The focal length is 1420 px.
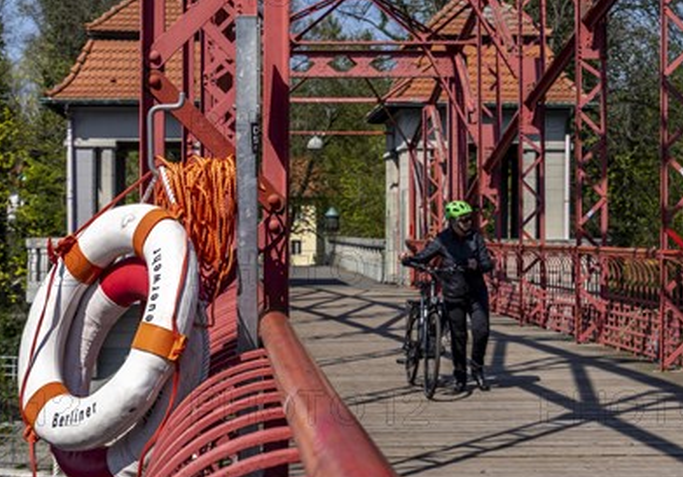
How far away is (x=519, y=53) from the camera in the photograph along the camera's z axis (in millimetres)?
21804

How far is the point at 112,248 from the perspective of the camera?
6.60m

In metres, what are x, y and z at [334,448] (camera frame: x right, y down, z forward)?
(-0.01, 0.36, 2.43)

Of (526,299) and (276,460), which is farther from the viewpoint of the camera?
(526,299)

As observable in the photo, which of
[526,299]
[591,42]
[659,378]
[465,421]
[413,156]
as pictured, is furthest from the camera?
[413,156]

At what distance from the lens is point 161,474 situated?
407 cm

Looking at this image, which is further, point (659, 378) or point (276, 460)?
point (659, 378)

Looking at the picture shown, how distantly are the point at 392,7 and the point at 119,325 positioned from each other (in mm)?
20211

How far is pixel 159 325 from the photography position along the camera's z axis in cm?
570

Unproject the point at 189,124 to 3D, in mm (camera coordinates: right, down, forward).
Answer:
(-846, -632, 7883)

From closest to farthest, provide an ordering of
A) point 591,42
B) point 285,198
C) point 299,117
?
point 285,198 < point 591,42 < point 299,117

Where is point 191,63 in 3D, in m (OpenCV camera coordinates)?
(-1.30, -1.51, 12.23)

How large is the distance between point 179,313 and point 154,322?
0.34 ft

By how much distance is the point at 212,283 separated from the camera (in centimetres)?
704

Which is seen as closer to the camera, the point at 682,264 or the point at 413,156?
the point at 682,264

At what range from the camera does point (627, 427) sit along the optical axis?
10.3 m

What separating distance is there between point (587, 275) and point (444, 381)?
219 inches

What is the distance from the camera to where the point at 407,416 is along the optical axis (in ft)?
36.0

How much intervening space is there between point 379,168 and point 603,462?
51.5 m

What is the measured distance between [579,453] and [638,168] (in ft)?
92.4

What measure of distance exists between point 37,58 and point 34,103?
4914mm

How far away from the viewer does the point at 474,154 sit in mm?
39116

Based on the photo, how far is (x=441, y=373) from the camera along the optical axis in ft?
46.1
